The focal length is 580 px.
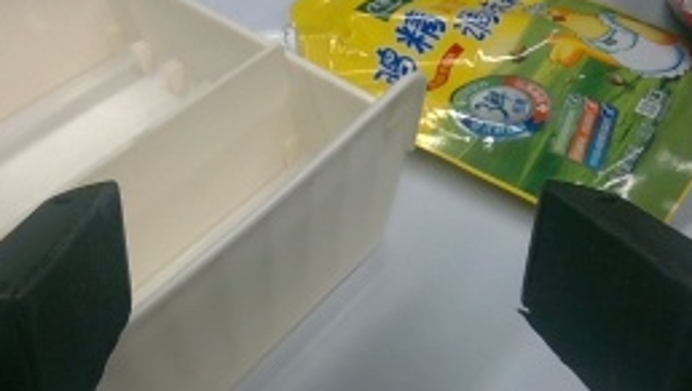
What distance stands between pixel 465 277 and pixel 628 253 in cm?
13.6

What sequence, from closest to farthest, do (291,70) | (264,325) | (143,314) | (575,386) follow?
(143,314) < (264,325) < (575,386) < (291,70)

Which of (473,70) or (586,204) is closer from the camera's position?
(586,204)

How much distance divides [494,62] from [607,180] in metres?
0.08

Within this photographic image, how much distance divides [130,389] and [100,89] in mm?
200

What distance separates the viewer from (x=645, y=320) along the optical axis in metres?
0.08

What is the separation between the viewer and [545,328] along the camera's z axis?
0.340ft

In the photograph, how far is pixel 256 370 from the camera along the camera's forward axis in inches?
7.52

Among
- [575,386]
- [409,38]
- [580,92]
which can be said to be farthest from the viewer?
[409,38]

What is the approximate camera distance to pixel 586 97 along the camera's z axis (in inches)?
10.03

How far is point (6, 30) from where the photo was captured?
0.25 m

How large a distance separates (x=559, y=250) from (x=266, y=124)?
144mm

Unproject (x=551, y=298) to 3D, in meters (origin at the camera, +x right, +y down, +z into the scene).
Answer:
(0.035, 0.018, 0.102)

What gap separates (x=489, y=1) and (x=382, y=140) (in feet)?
0.60

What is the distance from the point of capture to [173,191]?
7.86 inches

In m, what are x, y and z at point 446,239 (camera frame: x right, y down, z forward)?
(0.039, 0.018, 0.232)

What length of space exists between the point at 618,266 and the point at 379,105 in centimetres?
7.2

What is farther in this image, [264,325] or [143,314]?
[264,325]

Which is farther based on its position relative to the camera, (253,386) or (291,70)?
(291,70)

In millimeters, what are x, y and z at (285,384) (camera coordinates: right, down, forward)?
(-20, 63, 189)

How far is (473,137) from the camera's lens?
24.8cm

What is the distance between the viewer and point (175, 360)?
13.0 centimetres

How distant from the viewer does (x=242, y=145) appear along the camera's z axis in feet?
0.71
